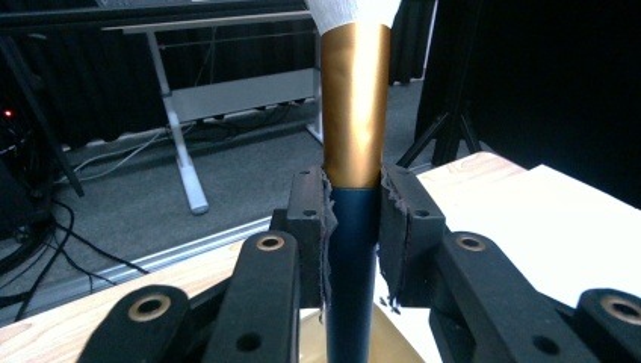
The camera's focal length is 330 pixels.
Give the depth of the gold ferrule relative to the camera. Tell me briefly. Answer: Maybe 0.084 metres.
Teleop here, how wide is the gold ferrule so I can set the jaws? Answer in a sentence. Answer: My estimate is 0.018 metres.
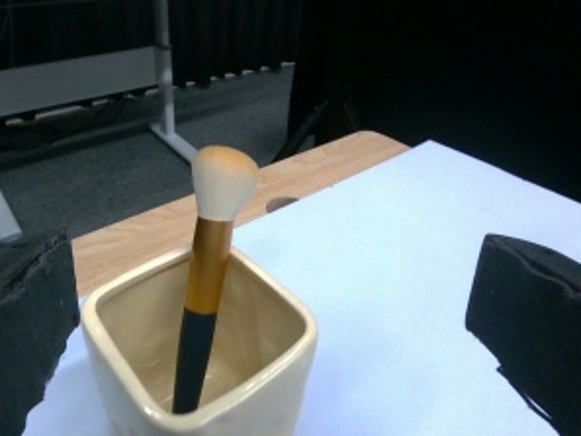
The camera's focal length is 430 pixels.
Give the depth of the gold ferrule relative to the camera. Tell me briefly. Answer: Maybe 0.198 metres.
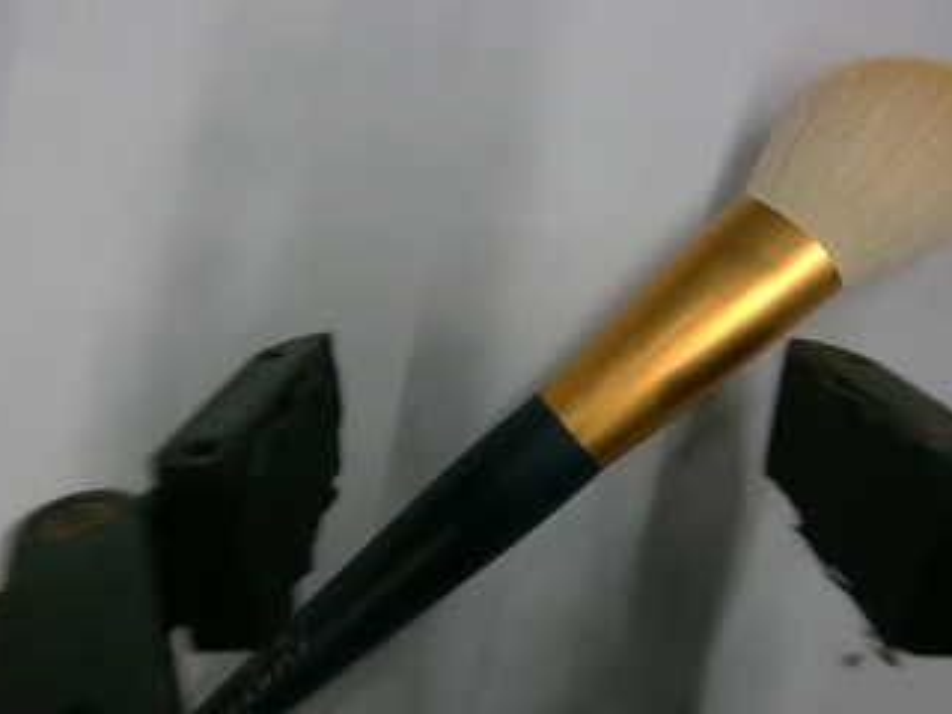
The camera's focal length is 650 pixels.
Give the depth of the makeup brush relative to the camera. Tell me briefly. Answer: Maybe 0.089 metres.
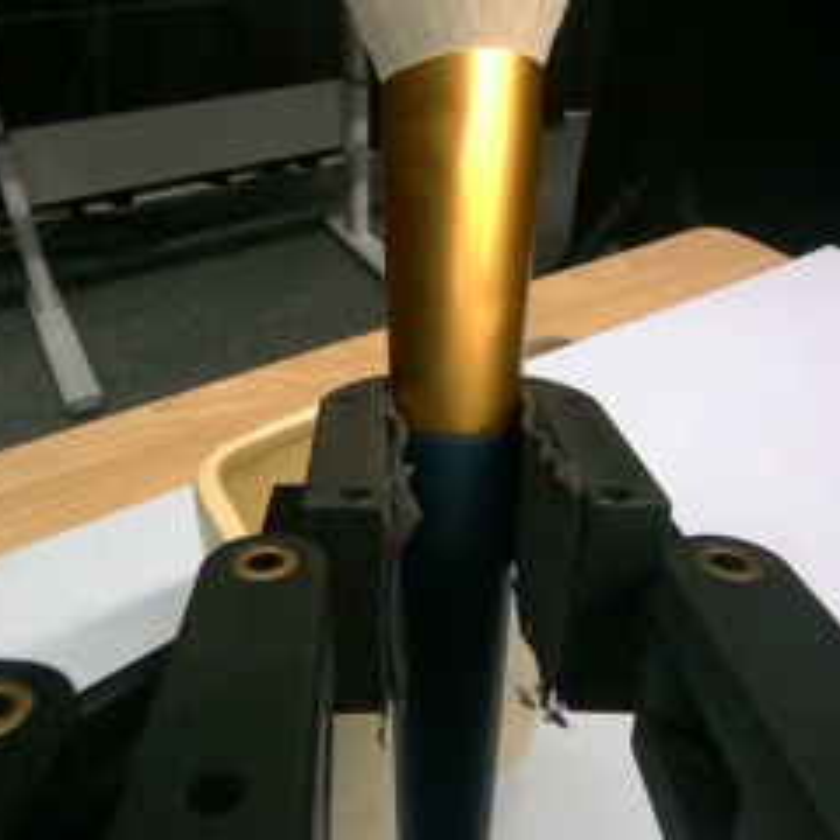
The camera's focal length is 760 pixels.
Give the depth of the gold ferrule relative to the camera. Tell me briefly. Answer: Maybe 0.082 metres.
